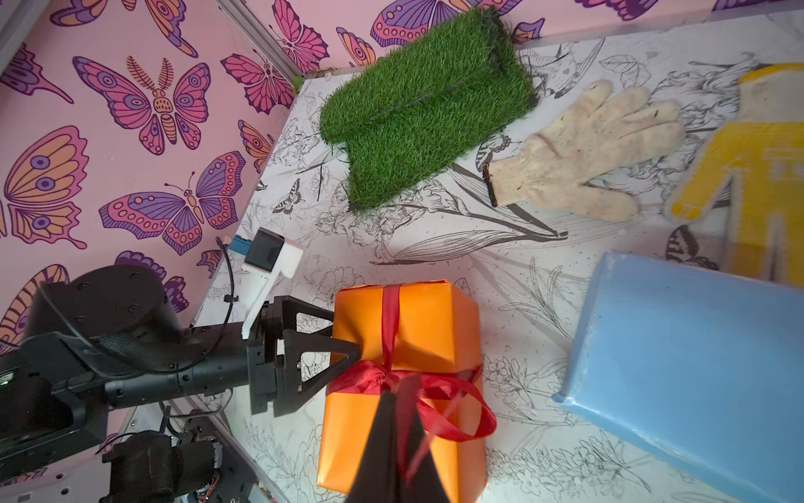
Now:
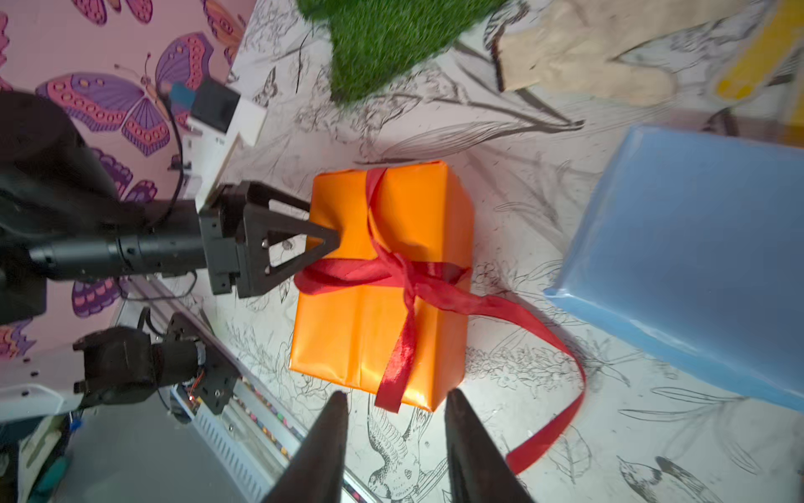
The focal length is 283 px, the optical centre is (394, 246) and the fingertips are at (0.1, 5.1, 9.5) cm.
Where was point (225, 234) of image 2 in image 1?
[266, 359]
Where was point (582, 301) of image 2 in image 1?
[588, 409]
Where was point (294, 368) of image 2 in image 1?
[322, 485]
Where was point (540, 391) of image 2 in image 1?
[564, 497]
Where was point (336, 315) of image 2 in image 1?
[360, 426]
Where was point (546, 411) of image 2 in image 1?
out of view
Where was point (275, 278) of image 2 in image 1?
[306, 394]
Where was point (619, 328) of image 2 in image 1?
[625, 436]
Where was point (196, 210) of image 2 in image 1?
[242, 337]
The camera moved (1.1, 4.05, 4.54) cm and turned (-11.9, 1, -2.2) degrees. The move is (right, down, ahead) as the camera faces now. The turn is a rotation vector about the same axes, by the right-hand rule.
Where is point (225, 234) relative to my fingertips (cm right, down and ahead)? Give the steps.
Match in image 1: (266, 359)
Lens distortion: small, but non-square pixels can throw off triangulation
Depth by eye: about 20.9 cm
Right of the camera = (x - centre x) * depth / focal length = (225 - 394) * 20.9 / 283 = -12.5 cm
Down from the camera = (y - centre y) * depth / focal length = (234 - 246) * 20.9 / 283 = -0.9 cm
Offset = (right, down, depth) - fingertips = (-12.5, -0.9, 20.9) - (0.1, 5.1, 9.5) = (-12.6, -6.0, 11.4) cm
Is that point where the fingertips would close? no
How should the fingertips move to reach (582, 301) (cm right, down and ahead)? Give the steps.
Match in image 1: (588, 409)
Lens distortion: small, but non-square pixels can throw off triangulation
Depth by eye: about 19.8 cm
Right of the camera: about 13.2 cm
Down from the camera: about 3.6 cm
Offset = (right, down, depth) - fingertips = (13.2, 3.6, 19.8) - (0.1, 5.1, 9.5) = (13.1, -1.5, 10.3) cm
Is that point where the fingertips would close? no
